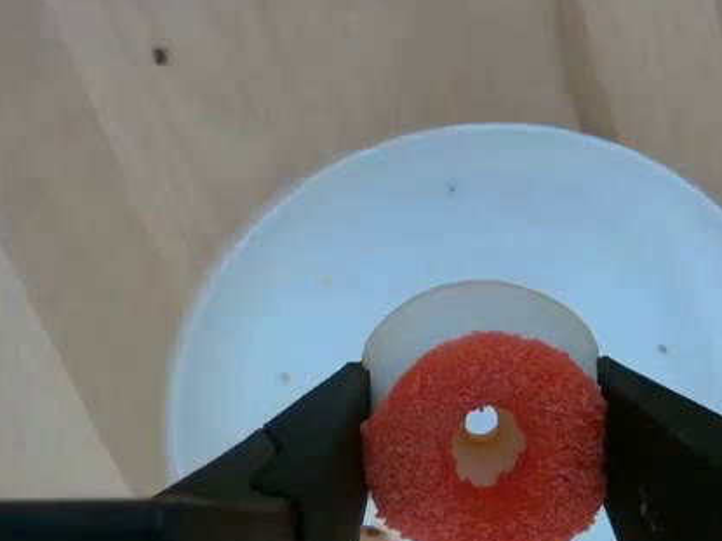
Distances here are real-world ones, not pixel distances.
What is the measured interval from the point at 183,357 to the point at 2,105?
0.09 metres

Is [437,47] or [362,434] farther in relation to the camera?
[437,47]

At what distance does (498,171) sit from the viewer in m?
0.17

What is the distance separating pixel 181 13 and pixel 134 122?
0.04 meters

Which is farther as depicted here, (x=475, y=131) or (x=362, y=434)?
(x=475, y=131)

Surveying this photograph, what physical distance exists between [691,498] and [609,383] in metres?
0.03

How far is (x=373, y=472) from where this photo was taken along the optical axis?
0.279ft

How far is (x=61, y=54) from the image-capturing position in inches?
6.88

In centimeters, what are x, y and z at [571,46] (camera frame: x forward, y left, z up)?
(16.2, -6.3, 6.7)

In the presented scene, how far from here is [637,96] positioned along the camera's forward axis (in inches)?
6.45

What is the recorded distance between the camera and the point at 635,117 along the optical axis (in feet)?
0.54

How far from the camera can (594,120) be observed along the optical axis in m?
0.17

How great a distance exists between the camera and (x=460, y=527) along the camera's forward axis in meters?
0.08

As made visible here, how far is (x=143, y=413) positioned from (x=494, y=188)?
141 millimetres

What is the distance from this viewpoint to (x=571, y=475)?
0.08 m

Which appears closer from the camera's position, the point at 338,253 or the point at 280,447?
the point at 280,447

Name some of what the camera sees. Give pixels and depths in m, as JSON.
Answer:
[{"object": "small red donut", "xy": [481, 447], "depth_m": 0.086}]

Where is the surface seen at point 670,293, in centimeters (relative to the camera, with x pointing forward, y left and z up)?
(16.9, -9.8, -0.7)
